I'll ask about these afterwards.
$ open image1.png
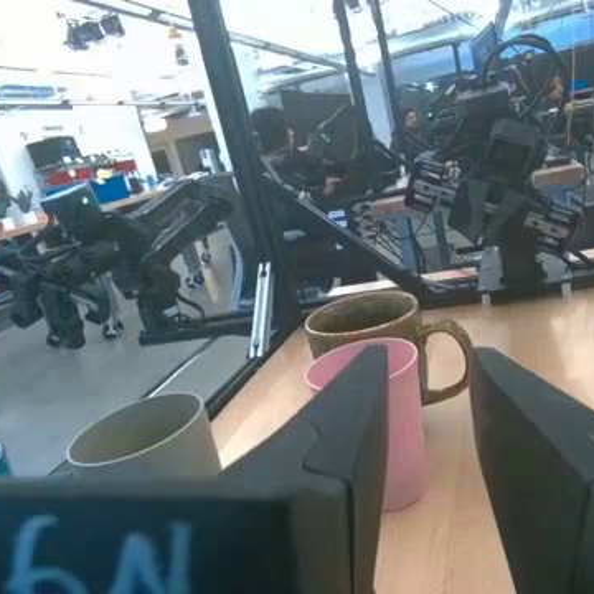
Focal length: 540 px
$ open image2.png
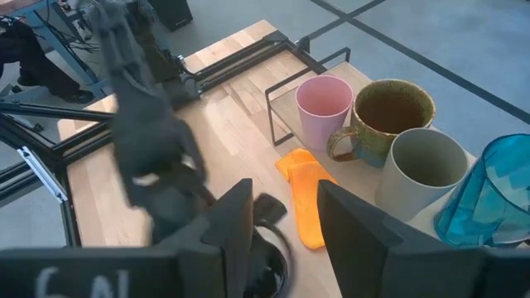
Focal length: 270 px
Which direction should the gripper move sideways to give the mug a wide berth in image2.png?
left
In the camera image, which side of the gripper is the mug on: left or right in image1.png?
left
